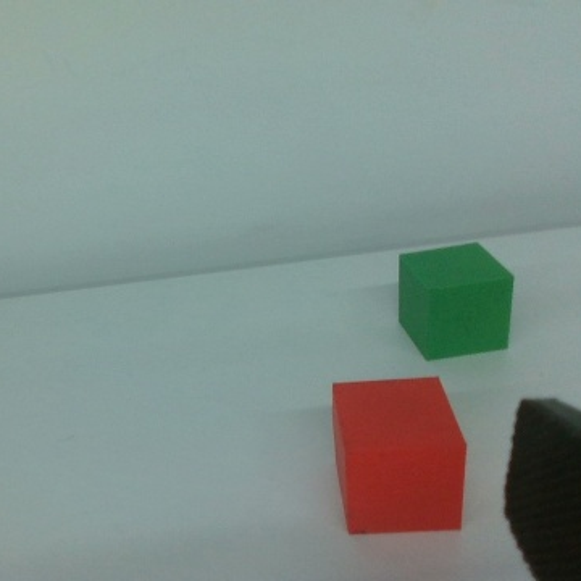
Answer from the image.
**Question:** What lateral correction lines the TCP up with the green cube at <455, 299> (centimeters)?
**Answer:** right 15.0 cm

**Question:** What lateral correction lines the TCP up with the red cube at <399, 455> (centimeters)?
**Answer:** right 8.2 cm

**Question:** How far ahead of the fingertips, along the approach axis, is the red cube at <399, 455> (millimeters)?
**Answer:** 156 mm

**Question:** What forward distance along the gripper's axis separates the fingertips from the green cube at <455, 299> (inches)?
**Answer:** 11.4 in

